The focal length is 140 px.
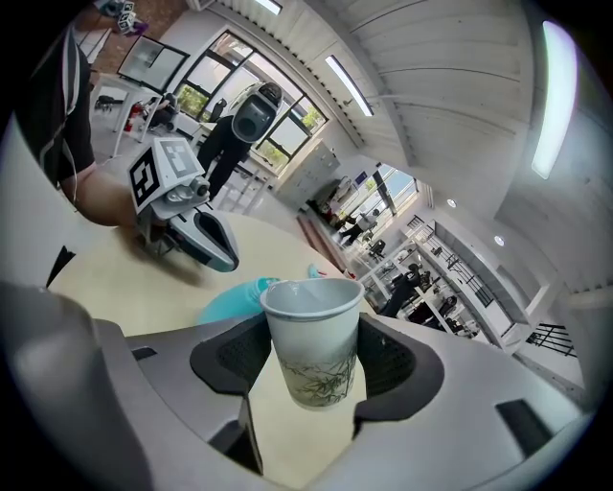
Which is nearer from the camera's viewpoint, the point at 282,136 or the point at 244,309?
the point at 244,309

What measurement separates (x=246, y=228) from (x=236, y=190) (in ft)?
8.146

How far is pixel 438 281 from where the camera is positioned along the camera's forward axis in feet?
6.579

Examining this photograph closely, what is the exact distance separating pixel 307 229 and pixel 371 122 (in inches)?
114.04

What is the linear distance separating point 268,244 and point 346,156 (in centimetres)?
457.1

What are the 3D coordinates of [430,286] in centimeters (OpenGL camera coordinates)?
(207.3, -74.9, -207.5)

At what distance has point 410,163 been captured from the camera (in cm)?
247.1

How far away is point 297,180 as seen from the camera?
355.9cm

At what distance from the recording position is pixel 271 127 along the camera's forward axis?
2.977 metres

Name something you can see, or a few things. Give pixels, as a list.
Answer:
- paper cup (311,344)

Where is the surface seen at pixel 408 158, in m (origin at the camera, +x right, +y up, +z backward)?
(1.948, 1.729, -2.372)

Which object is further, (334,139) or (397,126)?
(334,139)

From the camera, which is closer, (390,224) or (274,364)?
(274,364)

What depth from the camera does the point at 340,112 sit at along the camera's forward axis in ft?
9.608

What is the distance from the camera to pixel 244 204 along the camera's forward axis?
2.249 m

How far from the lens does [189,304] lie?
0.505ft

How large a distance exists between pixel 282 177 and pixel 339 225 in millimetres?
2597

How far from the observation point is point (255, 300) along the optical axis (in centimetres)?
12.0
